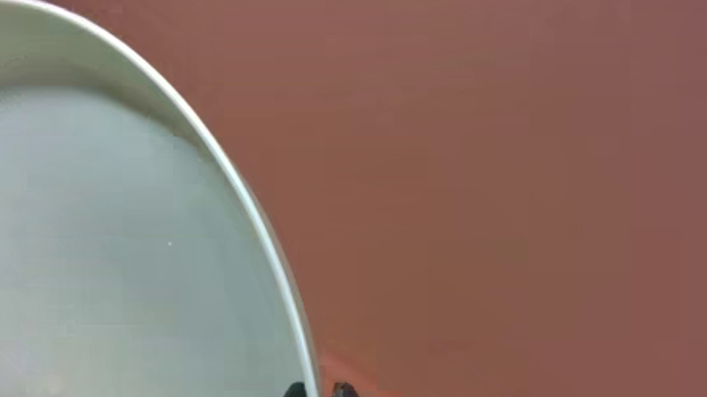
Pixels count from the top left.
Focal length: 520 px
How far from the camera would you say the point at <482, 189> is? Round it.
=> 0.40 m
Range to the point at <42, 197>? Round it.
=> 0.12 m
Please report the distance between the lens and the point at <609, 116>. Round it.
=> 0.35 m
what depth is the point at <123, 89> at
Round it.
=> 0.12 m
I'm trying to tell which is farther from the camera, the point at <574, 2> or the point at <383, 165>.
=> the point at <383, 165>
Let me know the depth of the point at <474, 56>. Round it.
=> 0.38 m
